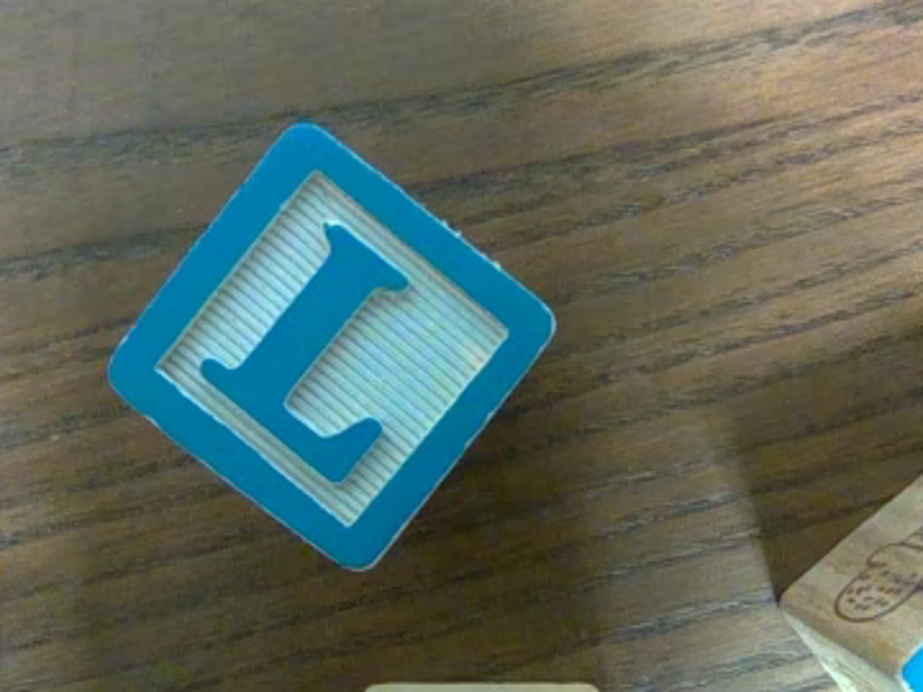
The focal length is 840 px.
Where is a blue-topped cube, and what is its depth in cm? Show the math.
Pixel: (337, 342)
Opposite edges: (196, 243), (462, 452)
Apparent size = √((462 - 196)² + (452 - 243)²) = 338 px
Real size ≈ 3.0 cm
Distance from the camera = focal length × real size / apparent size = 840 × 3.0 / 338 = 7.5 cm
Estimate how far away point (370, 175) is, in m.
0.073
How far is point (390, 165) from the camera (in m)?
0.103
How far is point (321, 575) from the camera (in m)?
0.106
